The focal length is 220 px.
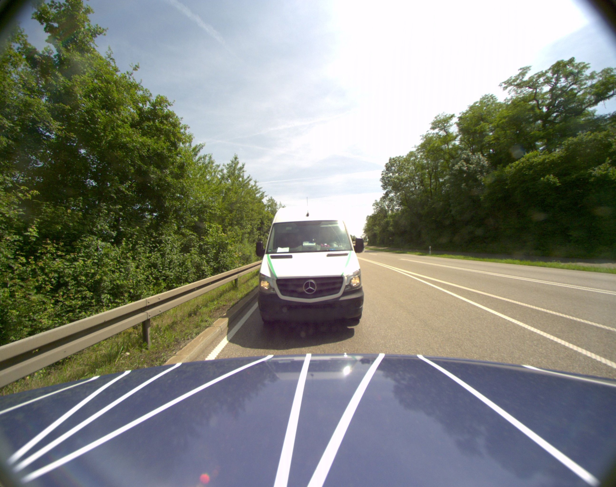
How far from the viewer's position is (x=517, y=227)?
69.1ft

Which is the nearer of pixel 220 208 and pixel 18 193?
pixel 18 193

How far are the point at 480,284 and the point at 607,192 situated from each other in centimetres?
1643

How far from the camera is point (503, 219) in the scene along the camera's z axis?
22833mm

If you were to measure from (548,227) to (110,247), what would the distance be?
92.7 ft

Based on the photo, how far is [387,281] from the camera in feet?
29.1

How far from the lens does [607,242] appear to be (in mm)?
14759

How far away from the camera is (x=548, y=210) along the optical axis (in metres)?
17.9

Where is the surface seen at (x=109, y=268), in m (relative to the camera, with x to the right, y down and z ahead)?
(-4.74, 0.53, 5.14)

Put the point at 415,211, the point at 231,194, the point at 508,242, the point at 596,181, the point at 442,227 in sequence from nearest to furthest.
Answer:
1. the point at 231,194
2. the point at 596,181
3. the point at 508,242
4. the point at 442,227
5. the point at 415,211

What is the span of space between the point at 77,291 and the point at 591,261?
24.7 meters

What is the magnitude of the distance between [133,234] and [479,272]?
1402 centimetres

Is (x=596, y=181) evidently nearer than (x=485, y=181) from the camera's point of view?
Yes

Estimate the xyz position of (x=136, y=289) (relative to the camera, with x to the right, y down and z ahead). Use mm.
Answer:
(-4767, 1189, 5976)

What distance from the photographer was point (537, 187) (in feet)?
57.9

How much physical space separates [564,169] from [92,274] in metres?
28.3

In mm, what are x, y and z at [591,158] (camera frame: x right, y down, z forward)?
(21048, -6483, 16140)

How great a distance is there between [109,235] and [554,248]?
27.9m

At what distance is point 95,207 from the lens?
18.6ft

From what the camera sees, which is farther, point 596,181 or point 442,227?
point 442,227

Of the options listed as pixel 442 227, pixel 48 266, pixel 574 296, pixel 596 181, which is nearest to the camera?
pixel 48 266

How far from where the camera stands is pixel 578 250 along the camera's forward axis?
630 inches

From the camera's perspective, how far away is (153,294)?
6.37 meters
